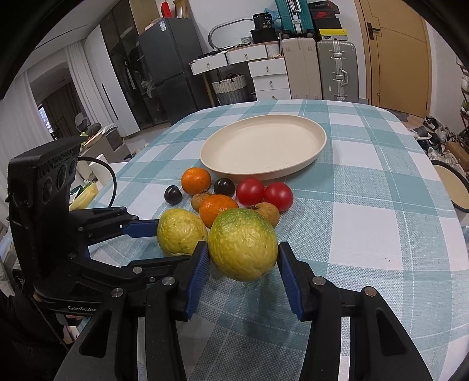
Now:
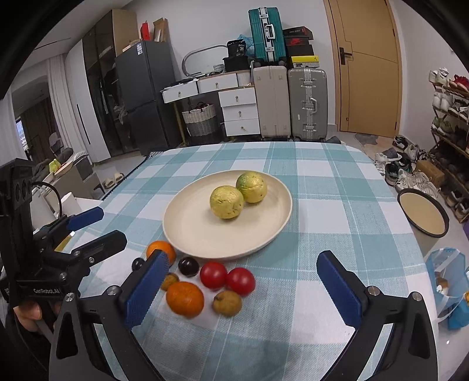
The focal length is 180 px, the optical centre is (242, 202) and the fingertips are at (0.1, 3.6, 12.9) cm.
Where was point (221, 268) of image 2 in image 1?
[258, 183]
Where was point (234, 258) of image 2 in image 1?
[271, 178]
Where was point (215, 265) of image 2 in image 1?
[252, 181]
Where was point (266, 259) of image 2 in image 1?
[302, 183]
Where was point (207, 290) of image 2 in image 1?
[243, 205]
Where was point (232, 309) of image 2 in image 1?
[270, 217]
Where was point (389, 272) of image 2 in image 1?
[422, 209]
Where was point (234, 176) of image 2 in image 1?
[269, 119]
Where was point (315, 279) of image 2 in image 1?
[352, 202]
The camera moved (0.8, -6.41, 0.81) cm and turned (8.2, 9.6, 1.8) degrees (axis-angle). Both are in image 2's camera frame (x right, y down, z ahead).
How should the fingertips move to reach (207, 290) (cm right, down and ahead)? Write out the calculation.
Match in image 1: (243, 205)
Lens distortion: too large to triangulate
Depth ≈ 18.7 cm
Right of the camera ≈ -4.1 cm
Down from the camera ≈ 10.1 cm
From the fingertips = (right, down, depth) - fingertips = (-4.1, 10.1, 18.7) - (0.1, 3.6, 12.9) = (-4.2, 6.5, 5.8) cm
Between the fingers? no
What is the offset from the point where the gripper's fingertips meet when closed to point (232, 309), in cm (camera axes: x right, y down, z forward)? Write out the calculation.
Match in image 1: (270, 217)
Lens distortion: too large to triangulate
Depth ≈ 14.8 cm
Right of the camera ≈ -1.0 cm
Down from the camera ≈ 10.1 cm
From the fingertips = (right, down, depth) - fingertips = (-1.0, 10.1, 14.8) - (0.1, 3.6, 12.9) = (-1.1, 6.5, 1.9) cm
Between the fingers? no
